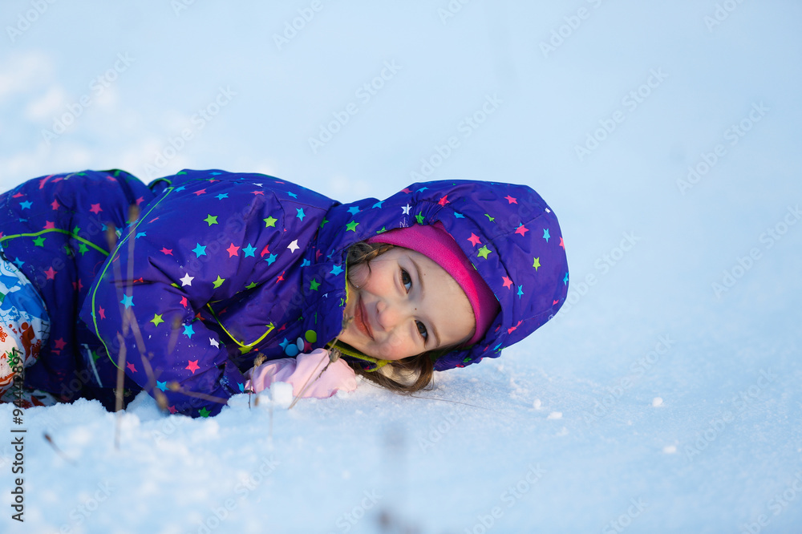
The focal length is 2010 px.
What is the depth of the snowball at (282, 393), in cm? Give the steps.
Opposite edges: (283, 381), (283, 408)
Actual size: about 2.4 cm
Size in pixels = 408 - 381 = 27 px
Depth = focal length * actual size / size in pixels = 2010 * 2.4 / 27 = 178.7 cm
